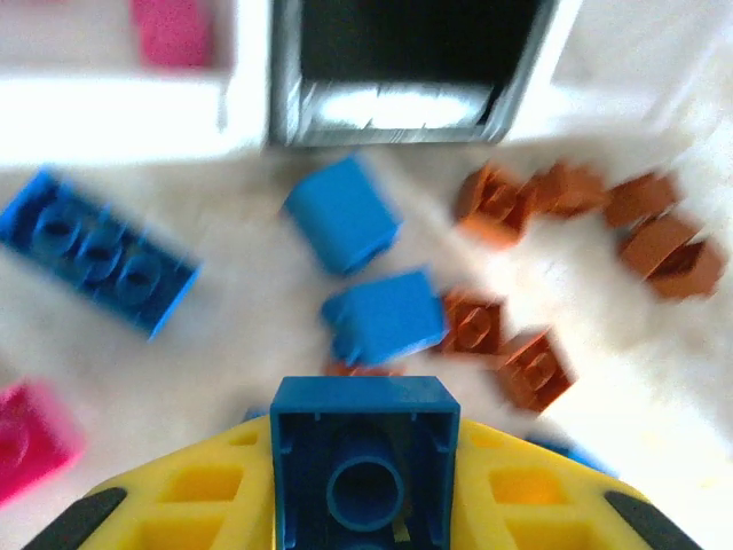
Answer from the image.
**From where this photo was taken, how far away is the blue brick at (364,440)? Give it in millimeters. Return JSON.**
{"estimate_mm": 77}

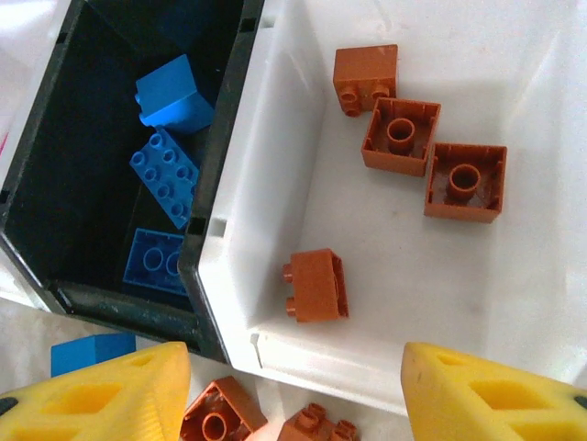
**From where this photo was taken, how far away is the surface at (188,253)? Give it in millimeters. Return JSON.**
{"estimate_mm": 135}

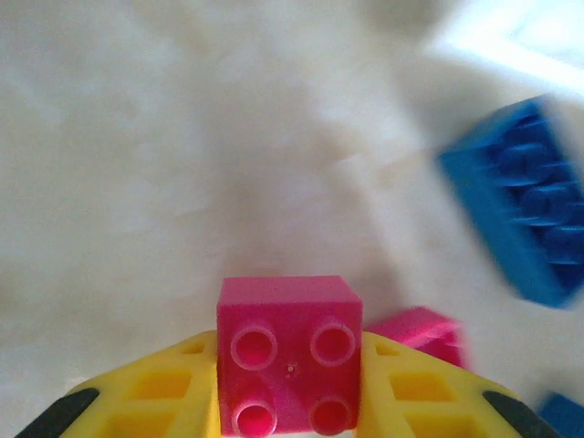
**From where this photo was taken, how far away is the blue brick at (526,201)? Give it in millimeters. Return JSON.**
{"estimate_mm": 116}

